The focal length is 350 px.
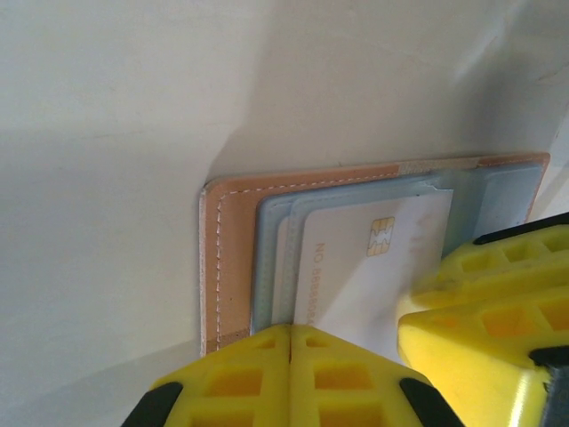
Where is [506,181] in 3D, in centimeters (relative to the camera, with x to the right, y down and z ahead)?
(8.4, -1.2, 13.1)

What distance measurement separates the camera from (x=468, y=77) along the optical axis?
10.6 cm

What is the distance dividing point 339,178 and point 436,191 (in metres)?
0.037

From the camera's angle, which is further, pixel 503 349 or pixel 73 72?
pixel 503 349

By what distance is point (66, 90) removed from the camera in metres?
0.053

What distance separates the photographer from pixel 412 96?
0.313 ft

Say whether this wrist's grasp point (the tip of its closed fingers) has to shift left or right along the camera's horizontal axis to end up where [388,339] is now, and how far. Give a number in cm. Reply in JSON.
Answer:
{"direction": "right", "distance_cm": 3.5}

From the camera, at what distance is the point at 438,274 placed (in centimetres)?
11.8

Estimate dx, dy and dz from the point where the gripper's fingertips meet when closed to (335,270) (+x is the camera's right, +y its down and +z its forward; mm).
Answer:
(12, -19, 0)

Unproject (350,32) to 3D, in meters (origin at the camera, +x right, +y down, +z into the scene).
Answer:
(0.015, -0.040, 0.077)

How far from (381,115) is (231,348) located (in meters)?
0.068

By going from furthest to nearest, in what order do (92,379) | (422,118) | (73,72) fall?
(422,118) → (92,379) → (73,72)

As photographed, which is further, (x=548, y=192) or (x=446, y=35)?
(x=548, y=192)

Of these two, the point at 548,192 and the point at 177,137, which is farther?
the point at 548,192

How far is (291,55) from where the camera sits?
71mm

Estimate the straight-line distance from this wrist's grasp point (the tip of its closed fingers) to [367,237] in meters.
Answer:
0.035

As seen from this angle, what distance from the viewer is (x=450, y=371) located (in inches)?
3.42

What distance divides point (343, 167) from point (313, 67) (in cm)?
2.7

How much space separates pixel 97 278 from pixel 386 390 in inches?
2.25

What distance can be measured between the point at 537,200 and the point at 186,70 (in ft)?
0.606

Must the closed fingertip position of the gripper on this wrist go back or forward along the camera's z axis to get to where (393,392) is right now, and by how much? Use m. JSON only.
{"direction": "back", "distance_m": 0.034}

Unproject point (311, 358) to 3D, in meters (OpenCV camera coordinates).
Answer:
(0.006, 0.030, 0.072)

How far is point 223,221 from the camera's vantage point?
0.245 feet

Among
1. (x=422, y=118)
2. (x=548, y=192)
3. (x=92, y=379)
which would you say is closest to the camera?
(x=92, y=379)

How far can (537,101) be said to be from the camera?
13.5 centimetres

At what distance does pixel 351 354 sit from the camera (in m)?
0.073
